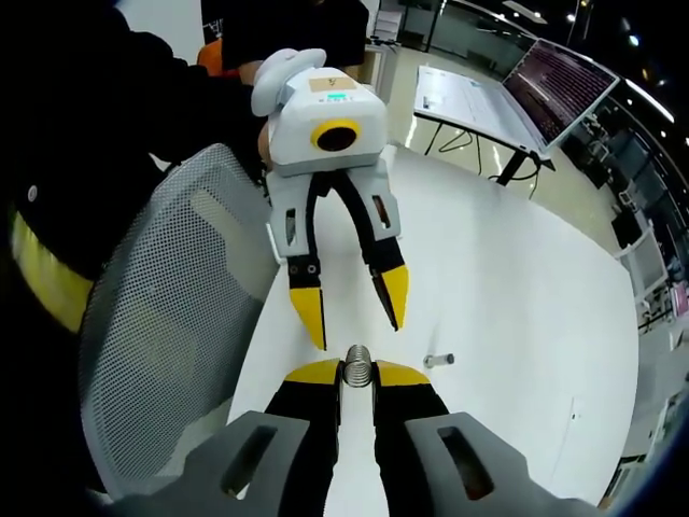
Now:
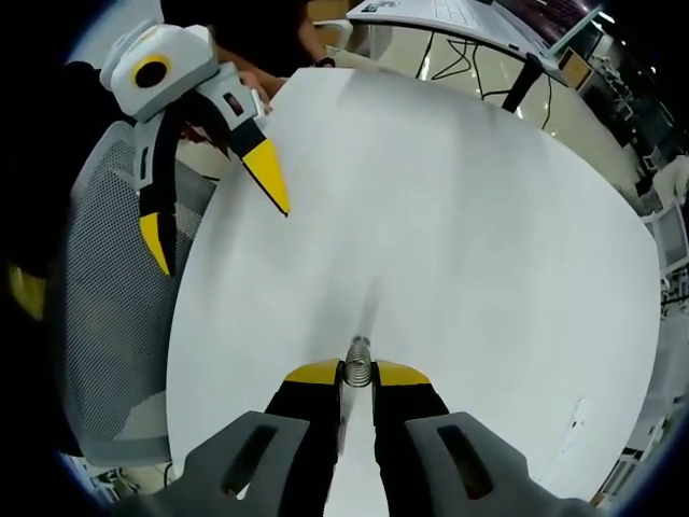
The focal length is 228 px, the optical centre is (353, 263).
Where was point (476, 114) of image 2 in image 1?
[485, 191]
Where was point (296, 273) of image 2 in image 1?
[379, 312]
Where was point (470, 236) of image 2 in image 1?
[489, 284]
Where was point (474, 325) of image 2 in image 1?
[496, 343]
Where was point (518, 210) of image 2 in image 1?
[516, 264]
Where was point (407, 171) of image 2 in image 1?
[446, 239]
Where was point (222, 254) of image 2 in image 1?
hidden
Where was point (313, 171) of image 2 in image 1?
hidden
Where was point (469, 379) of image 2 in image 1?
[497, 381]
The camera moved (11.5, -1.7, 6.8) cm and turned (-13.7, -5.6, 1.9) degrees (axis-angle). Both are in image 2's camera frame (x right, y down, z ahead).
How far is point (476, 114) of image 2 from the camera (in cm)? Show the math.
In image 1: (485, 191)
Lens distortion: too large to triangulate
Depth by eye ≈ 25.9 cm
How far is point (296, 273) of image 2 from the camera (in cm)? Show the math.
In image 1: (379, 312)
Lens distortion: small
Without the rotation = (379, 312) rotated by (13.7, 5.6, -1.9) degrees = (402, 256)
Disparity in x = 402 - 296 = 106 px
Pixels from centre = 402 - 353 = 49 px
Depth = (focal length · move right - pixels from centre · move ahead) / disparity = (228 · 11.5 - 49 · 6.8) / 106 = (2622 - 333.2) / 106 = 2288.8 / 106 = 21.6 cm
